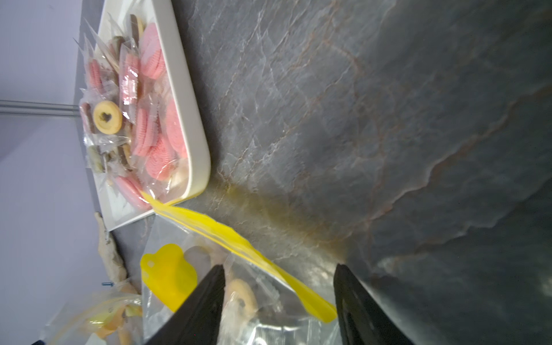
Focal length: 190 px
I need to know whether the pink cookie seen at (175,137) is less than 6cm from the hand's fingertips. Yes or no?

No

